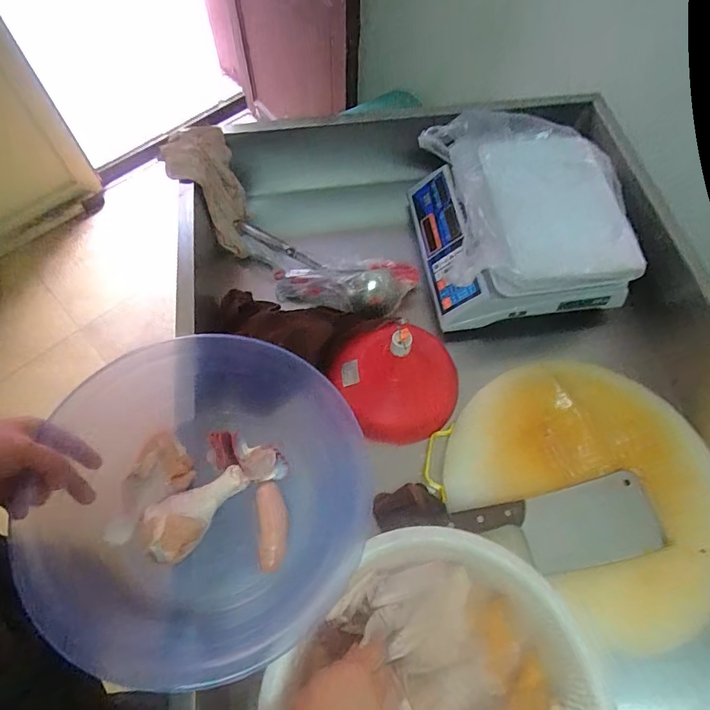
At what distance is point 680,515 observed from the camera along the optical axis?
0.62 m

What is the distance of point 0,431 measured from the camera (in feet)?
1.29

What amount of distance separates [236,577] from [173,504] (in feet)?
0.34

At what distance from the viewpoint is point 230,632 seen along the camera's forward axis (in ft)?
1.41

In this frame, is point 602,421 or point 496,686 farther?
point 602,421

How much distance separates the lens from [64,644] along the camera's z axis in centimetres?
36.2

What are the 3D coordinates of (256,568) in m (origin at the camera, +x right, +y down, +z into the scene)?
(-0.107, 0.232, 0.499)

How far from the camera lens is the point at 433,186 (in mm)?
756

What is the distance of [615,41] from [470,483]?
867mm

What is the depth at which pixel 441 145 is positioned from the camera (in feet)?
2.32

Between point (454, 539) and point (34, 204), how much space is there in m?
1.51

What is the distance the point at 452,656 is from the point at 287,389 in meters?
0.36

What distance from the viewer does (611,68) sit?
924mm

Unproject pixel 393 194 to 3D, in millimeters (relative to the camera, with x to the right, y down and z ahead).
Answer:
(71, -298, 859)

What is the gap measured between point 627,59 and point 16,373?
1.68m

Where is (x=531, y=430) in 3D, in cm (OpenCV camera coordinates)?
(25.4, 10.8, 66.3)

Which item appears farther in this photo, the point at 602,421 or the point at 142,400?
the point at 602,421

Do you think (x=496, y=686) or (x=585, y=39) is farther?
(x=585, y=39)

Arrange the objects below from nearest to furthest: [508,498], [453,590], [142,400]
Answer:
1. [142,400]
2. [453,590]
3. [508,498]

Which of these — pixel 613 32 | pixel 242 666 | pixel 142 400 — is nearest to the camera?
pixel 242 666

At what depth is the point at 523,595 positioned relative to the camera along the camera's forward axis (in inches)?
20.88

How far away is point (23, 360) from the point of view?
1.32 m

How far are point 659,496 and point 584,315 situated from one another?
0.28 metres
